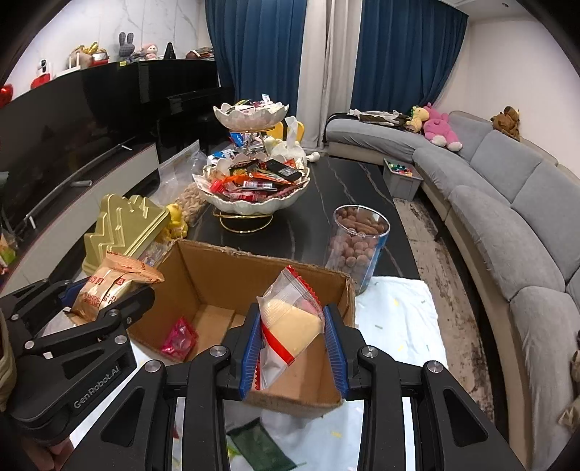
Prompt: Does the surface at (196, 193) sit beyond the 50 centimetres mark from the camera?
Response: yes

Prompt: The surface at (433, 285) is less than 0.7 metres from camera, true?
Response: no

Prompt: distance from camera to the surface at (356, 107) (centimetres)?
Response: Estimated at 204.9 centimetres.

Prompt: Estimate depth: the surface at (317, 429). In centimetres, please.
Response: 22.7 centimetres or so.

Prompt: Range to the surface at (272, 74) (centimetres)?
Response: I'd estimate 183.8 centimetres.

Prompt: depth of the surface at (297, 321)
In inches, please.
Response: Maybe 4.3 inches.

